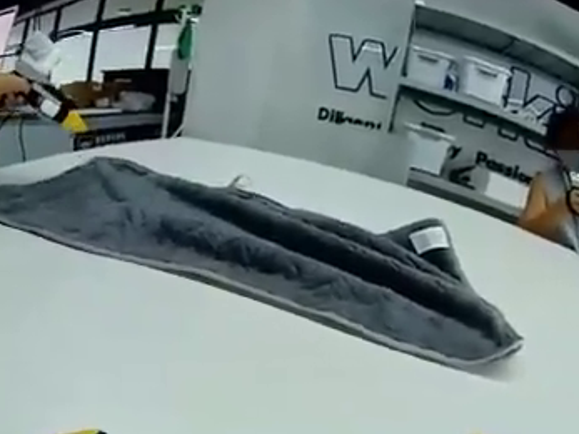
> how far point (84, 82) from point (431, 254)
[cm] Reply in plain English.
Going straight from point (84, 82) to point (431, 254) covers 306.0 centimetres.
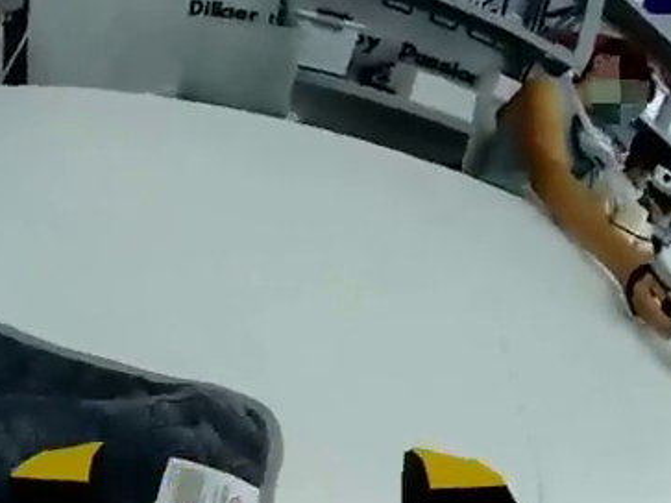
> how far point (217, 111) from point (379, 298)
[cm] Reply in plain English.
Going straight from point (217, 111) to point (379, 298) covers 48.1 centimetres.
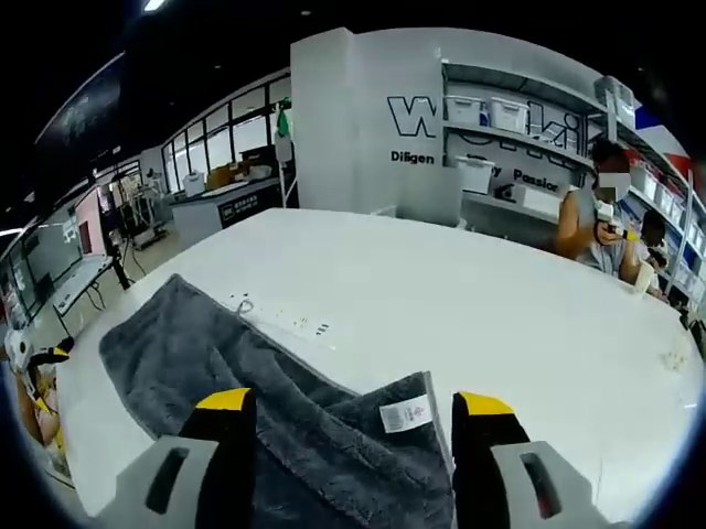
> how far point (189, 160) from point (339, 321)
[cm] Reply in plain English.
Going straight from point (189, 160) to point (339, 321) covers 596.1 centimetres.
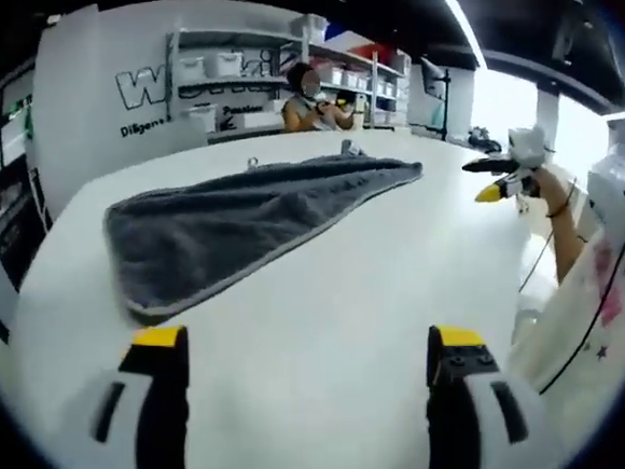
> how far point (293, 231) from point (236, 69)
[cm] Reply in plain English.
Going straight from point (293, 231) to point (236, 69) covers 227.7 centimetres.
